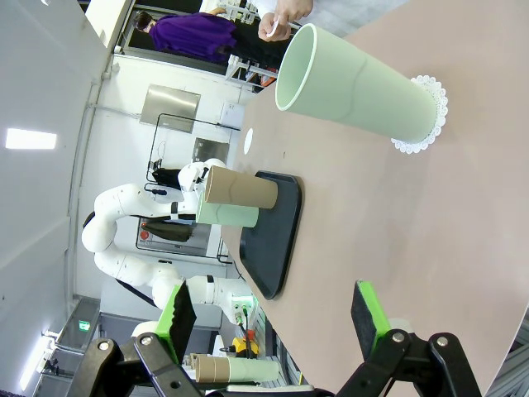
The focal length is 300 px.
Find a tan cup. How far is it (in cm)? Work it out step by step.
Pixel: (228, 186)
Endpoints: (207, 184), (277, 190)
Apparent span = √((277 - 207)² + (190 - 184)²) = 70 px
Physical span ≈ 16.2 cm
Depth = focal length × physical span / apparent span = 300 × 16.2 / 70 = 69.4 cm
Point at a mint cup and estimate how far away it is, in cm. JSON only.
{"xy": [329, 80], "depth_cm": 22.6}
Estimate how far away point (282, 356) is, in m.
0.82
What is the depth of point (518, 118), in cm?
18.1
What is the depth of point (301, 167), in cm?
59.8
